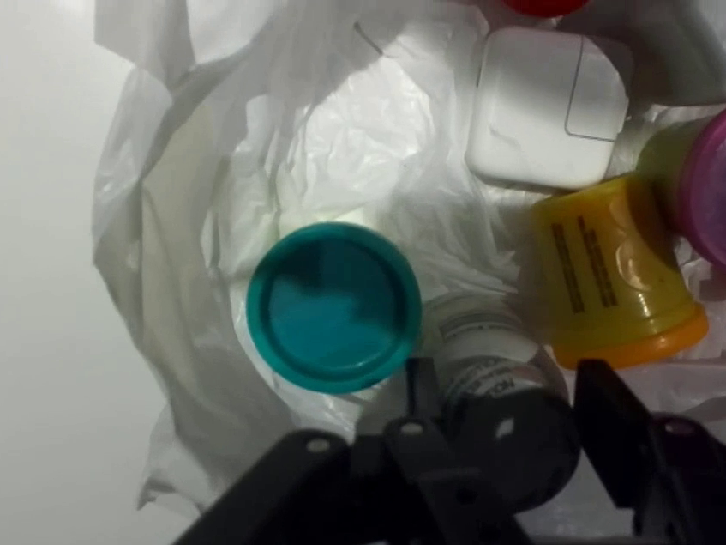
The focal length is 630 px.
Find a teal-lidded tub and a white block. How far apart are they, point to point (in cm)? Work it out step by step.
Teal-lidded tub: pixel (333, 306), depth: about 18.5 cm
White block: pixel (545, 107), depth: about 18.9 cm
Offset in the image plane: about 8.7 cm
Depth offset = 18.9 - 18.5 = 0.4 cm
Distance = sqrt(offset in the image plane^2 + depth offset^2) = sqrt(8.7^2 + 0.4^2) = 8.7 cm
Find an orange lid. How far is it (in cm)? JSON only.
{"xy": [644, 348], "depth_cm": 19.0}
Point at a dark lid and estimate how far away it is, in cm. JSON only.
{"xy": [515, 453], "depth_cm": 15.6}
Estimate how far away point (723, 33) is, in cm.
15.8
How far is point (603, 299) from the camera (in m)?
0.194
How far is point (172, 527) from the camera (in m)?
0.272
